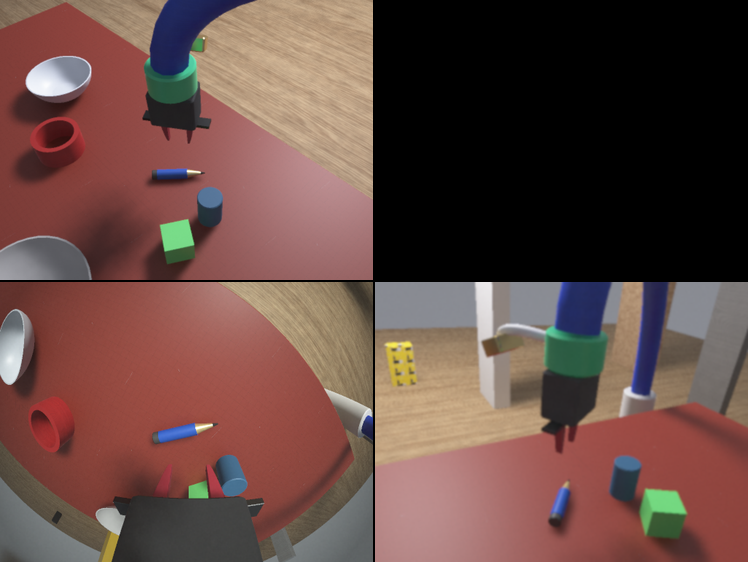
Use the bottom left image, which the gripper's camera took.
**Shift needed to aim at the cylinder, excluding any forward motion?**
Right by 6.2 cm, then down by 5.8 cm.

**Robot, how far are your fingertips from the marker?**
8.2 cm.

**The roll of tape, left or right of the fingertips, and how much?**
Left by 21.7 cm.

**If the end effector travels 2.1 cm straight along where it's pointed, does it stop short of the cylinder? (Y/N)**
Y.

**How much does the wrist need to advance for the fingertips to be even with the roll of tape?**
5.8 cm.

